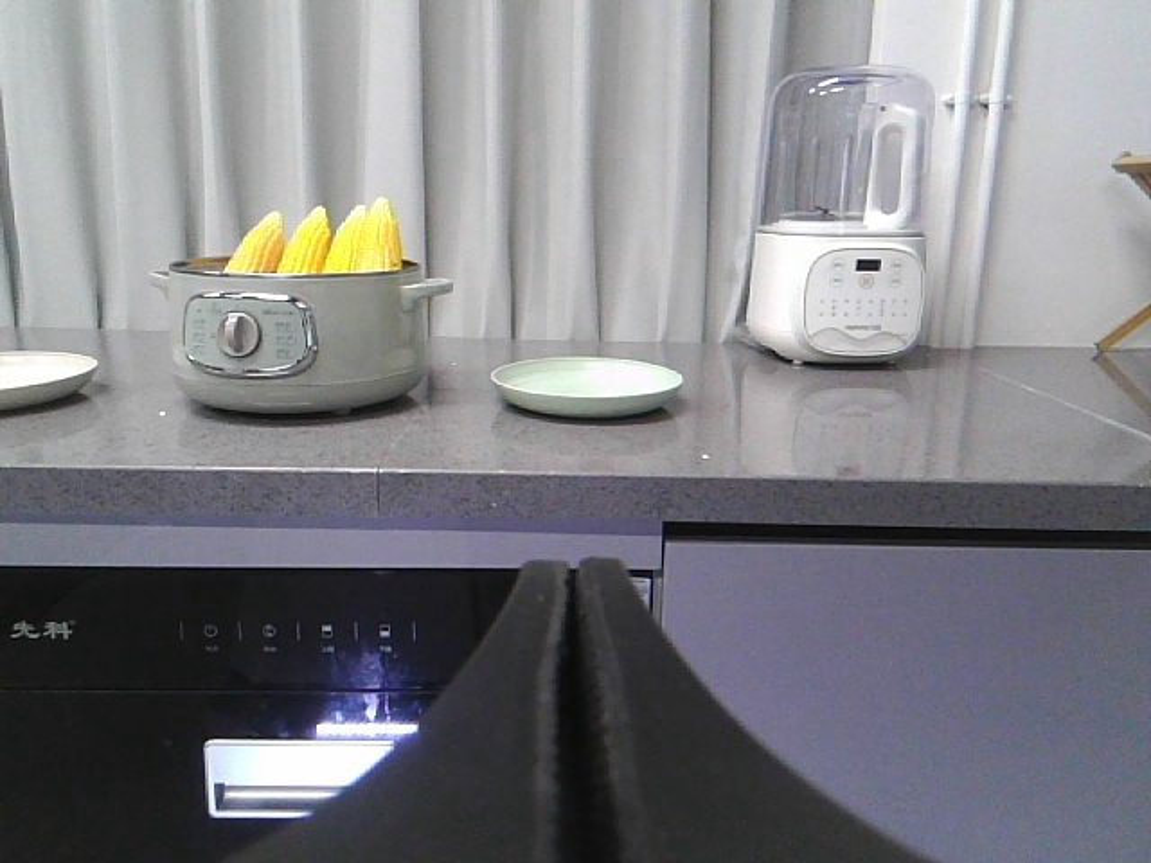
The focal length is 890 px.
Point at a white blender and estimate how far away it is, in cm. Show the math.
Pixel: (844, 223)
Edge pixels: (830, 362), (843, 69)
Apparent span = √((843 − 830)² + (362 − 69)²) = 293 px
Physical span ≈ 35.8 cm
Distance from the camera = focal length × physical span / apparent span = 890 × 35.8 / 293 = 108.7 cm
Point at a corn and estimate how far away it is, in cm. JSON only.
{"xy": [326, 240], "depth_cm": 97.0}
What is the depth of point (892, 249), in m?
1.093
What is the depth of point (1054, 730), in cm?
77.4
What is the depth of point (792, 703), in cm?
76.5
